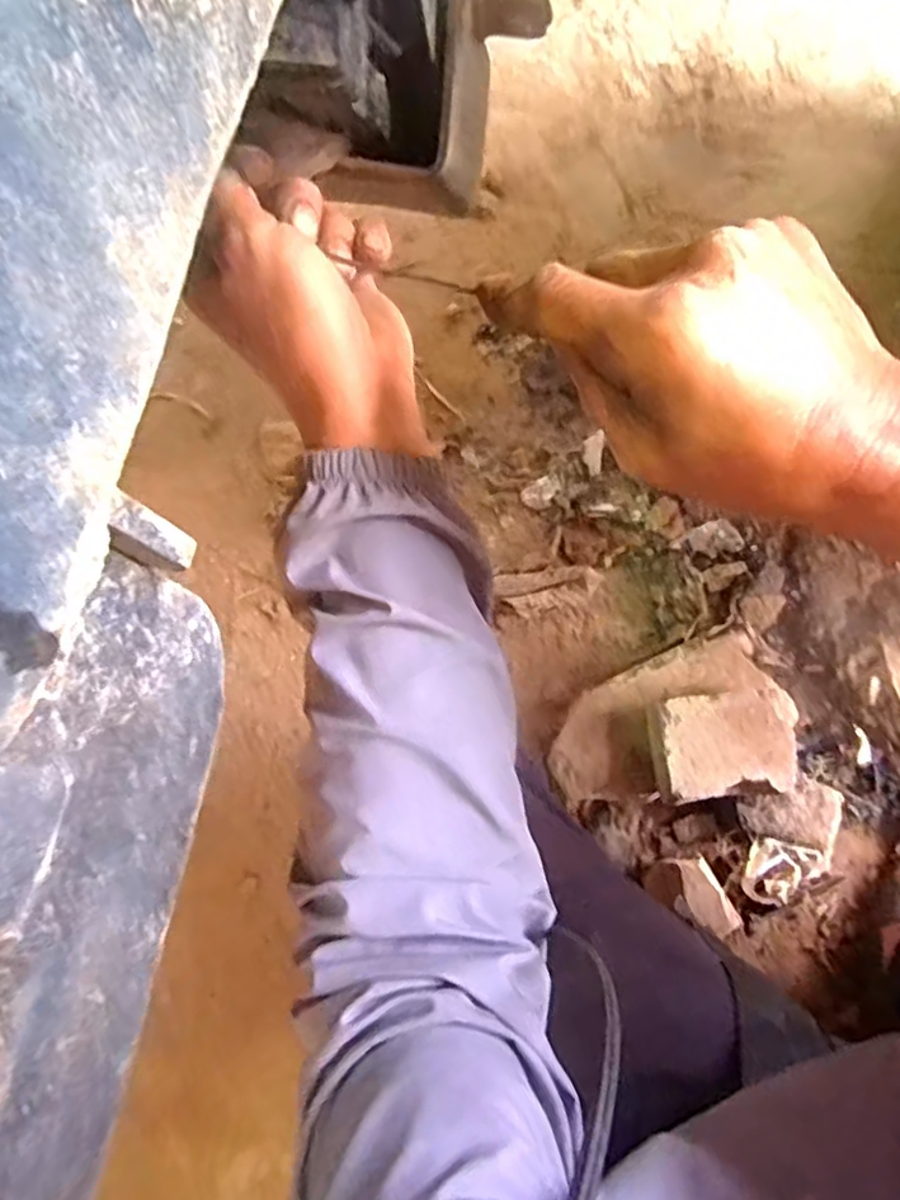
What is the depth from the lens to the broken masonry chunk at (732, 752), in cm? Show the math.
Edge pixels: (649, 745), (797, 745)
Physical size across the view ≈ 13.7 cm
Size in the image = 797 - 649 = 148 px
Focal length ≈ 750 px
Depth = focal length * physical size / size in the image = 750 * 13.7 / 148 = 69.4 cm
